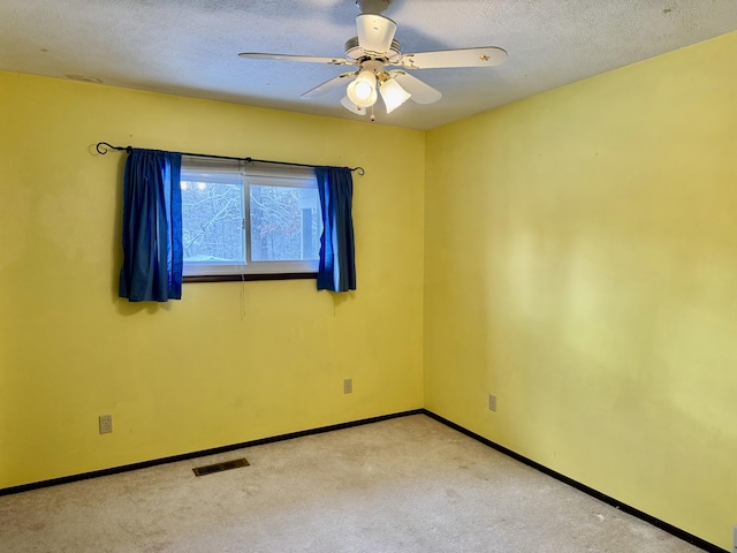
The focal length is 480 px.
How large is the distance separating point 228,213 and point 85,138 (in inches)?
36.6

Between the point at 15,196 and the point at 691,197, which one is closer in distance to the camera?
the point at 691,197

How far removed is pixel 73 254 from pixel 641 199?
10.5 ft

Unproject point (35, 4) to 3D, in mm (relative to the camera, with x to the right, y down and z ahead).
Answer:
(-1311, -1071, 1897)

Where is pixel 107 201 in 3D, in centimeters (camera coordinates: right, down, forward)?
(-159, -46, 294)

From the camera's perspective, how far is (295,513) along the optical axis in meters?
2.57

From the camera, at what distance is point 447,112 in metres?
3.43

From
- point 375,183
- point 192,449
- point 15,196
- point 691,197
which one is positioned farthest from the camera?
point 375,183

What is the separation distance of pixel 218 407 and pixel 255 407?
0.26 m

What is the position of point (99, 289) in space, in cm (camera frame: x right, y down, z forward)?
(-164, 8, 293)

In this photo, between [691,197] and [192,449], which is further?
[192,449]

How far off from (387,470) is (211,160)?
91.6 inches

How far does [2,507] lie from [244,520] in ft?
4.38

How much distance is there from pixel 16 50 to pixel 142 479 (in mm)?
2428

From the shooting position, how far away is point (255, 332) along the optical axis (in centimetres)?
341

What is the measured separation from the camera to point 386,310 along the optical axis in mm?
3947

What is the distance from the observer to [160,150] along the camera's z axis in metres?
3.04

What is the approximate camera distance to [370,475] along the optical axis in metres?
3.01

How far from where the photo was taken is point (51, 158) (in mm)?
2781

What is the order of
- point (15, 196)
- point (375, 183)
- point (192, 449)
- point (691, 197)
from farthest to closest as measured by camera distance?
point (375, 183) → point (192, 449) → point (15, 196) → point (691, 197)

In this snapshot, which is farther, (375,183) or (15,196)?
(375,183)

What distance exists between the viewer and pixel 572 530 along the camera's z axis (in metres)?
2.41

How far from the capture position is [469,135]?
358 cm
